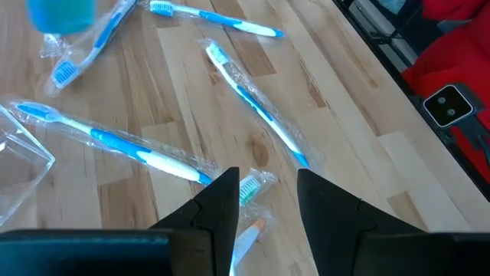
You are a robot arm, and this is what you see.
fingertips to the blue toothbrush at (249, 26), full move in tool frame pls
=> left 8 mm; up 87 mm; forward 283 mm
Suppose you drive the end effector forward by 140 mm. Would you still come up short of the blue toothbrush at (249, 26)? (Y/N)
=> Y
